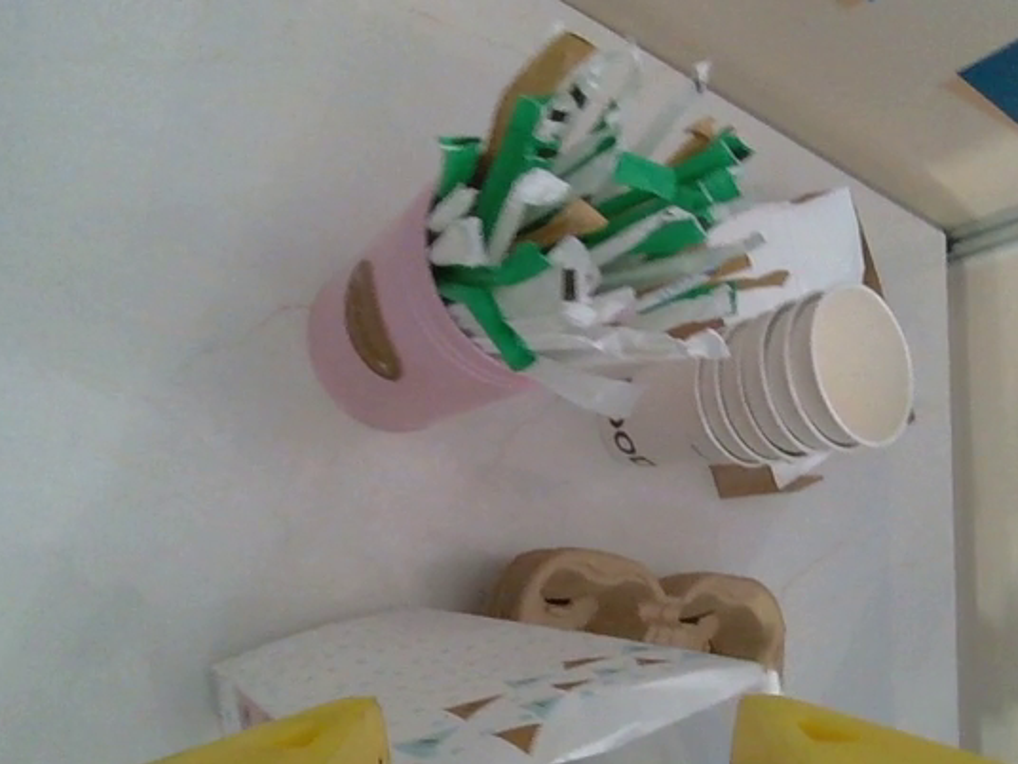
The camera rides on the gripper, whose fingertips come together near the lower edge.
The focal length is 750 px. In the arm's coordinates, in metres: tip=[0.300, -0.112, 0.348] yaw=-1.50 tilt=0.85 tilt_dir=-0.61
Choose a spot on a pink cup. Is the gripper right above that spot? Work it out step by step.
Pink cup: pixel (392, 360)
Where the gripper would land: (166, 630)
Offset right in the picture ≈ 0.074 m
Offset up in the picture ≈ 0.124 m
Picture right, in the arm's axes = (cos(yaw), sin(yaw)) = (cos(-1.50), sin(-1.50)) = (0.071, -0.997)
Picture up, in the arm's axes = (-sin(yaw), cos(yaw)) = (0.997, 0.071)
Move = offset right × picture right + offset up × picture up = 0.074 × (0.071, -0.997) + 0.124 × (0.997, 0.071) = (0.129, -0.065) m
Goal = tip + move = (0.300, -0.112) + (0.129, -0.065) = (0.429, -0.177) m
Distance to move = √(0.129² + (-0.065)²) = 0.144 m
Lined up (within 0.02 m)? 0.144 ≥ 0.02, so no
